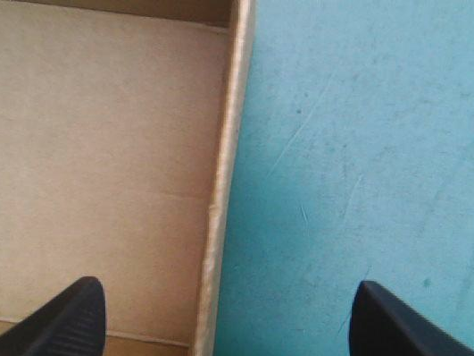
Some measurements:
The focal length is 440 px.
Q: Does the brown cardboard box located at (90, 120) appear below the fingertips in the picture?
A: No.
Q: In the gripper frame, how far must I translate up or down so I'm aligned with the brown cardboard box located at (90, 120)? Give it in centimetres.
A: Up by 2.5 centimetres.
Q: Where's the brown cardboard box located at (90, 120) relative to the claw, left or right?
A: Left.
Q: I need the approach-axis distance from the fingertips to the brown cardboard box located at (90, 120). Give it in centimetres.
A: 13.8 centimetres.
